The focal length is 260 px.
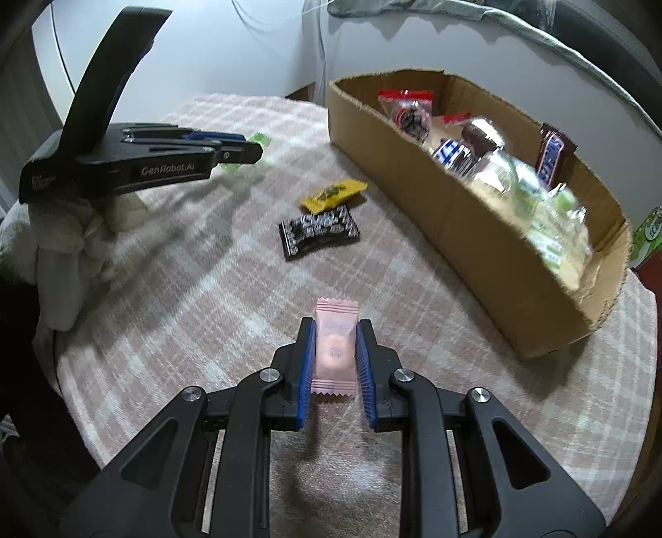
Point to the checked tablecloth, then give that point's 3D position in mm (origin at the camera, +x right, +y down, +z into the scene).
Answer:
(198,289), at (-88, 18, 152)

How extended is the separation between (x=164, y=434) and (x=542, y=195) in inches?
9.34

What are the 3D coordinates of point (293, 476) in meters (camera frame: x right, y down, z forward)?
(-0.019, 0.107, 0.093)

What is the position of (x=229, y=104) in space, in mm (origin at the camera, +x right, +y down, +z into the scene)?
(-154, -237, 307)

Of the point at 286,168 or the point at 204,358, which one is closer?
the point at 204,358

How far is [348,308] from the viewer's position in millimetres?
125

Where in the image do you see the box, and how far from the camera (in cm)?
[475,231], 11.5 cm

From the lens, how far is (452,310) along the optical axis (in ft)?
0.46

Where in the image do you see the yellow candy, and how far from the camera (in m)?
(334, 193), 0.175 m

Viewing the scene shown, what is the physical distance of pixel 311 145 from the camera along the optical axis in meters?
0.23

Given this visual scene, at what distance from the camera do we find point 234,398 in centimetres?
6.5

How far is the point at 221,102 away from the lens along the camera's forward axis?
0.31m

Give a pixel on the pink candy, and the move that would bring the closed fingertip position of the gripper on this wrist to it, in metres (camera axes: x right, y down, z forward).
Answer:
(334,343), offset (0.000, 0.003, -0.011)

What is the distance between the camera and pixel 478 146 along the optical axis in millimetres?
195

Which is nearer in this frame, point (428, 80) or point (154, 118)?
point (428, 80)

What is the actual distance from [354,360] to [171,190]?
0.22 metres

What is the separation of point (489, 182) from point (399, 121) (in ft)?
0.30

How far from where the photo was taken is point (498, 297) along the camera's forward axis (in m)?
0.12

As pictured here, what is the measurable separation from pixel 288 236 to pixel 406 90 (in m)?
0.21

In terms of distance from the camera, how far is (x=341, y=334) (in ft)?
0.39
